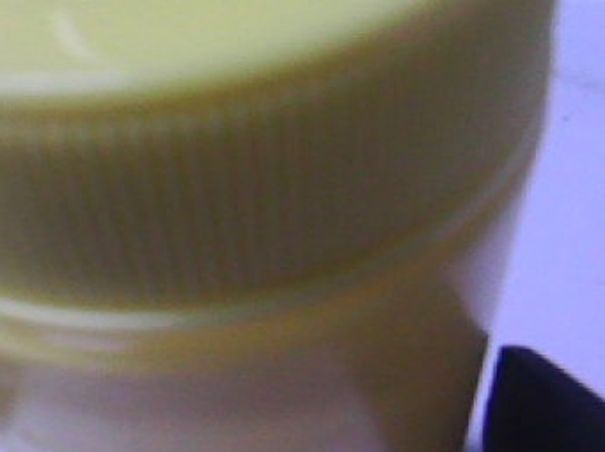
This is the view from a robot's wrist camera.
Centering the tool tip on the tall yellow plastic squeeze bottle seen at column 157, row 66 calls for a sideways translation of 0.6 centimeters to the left.
For the jaws to point directly at the tall yellow plastic squeeze bottle seen at column 157, row 66, the camera frame direction is up.
